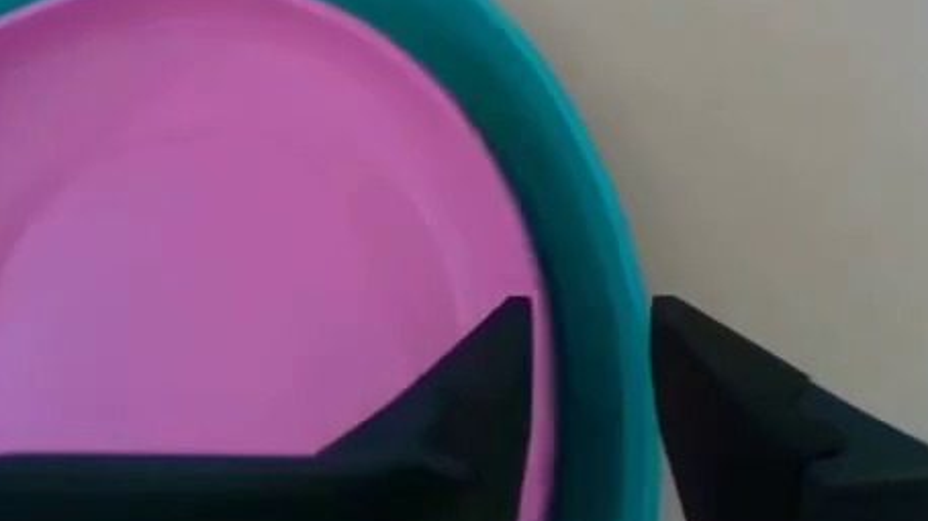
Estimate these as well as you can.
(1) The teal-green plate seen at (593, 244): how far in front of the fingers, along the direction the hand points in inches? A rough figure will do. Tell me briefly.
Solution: Looks like 1in.
